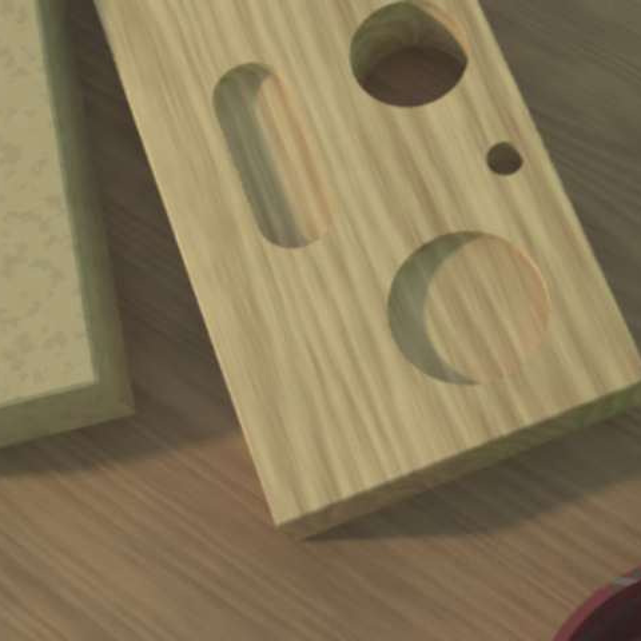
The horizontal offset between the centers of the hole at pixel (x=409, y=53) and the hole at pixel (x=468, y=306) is 66 mm.
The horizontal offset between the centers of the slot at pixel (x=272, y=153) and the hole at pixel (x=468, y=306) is 61 mm.
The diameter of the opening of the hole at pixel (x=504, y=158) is 9 mm.
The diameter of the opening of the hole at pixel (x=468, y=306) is 37 mm.
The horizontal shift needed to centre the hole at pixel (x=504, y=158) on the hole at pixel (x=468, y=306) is 37 mm.
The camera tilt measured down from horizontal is 70°.
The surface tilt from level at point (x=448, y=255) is 0°.
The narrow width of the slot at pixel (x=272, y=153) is 19 mm.
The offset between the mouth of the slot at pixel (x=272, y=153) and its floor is 5 mm.
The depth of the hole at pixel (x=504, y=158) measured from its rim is 11 mm.
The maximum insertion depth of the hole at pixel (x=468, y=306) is 4 mm.
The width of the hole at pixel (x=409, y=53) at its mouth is 29 mm.
